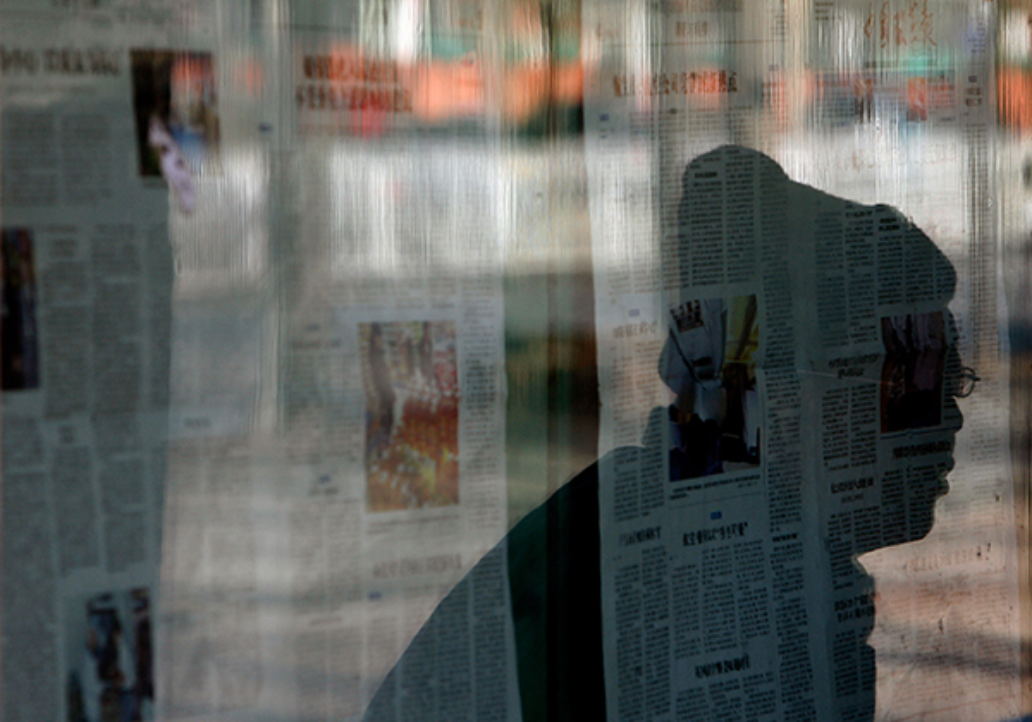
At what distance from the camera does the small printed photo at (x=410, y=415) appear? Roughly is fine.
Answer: About 88 cm
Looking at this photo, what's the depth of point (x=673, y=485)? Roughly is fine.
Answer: About 97 cm
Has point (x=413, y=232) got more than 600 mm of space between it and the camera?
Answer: Yes
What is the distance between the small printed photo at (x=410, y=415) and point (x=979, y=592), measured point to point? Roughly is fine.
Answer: About 54 cm
